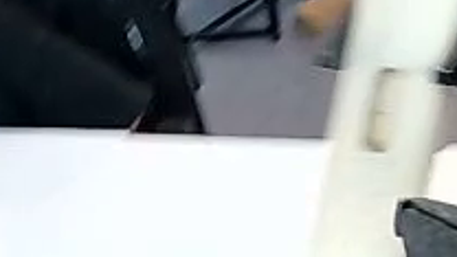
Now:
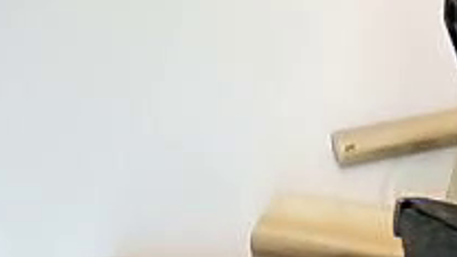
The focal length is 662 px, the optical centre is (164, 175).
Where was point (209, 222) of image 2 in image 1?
out of view
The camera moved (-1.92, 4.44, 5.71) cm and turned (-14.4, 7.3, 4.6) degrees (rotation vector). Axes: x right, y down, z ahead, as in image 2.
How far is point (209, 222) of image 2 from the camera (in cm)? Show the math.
In image 1: out of view, so can't triangulate
Estimated depth ≈ 40.0 cm
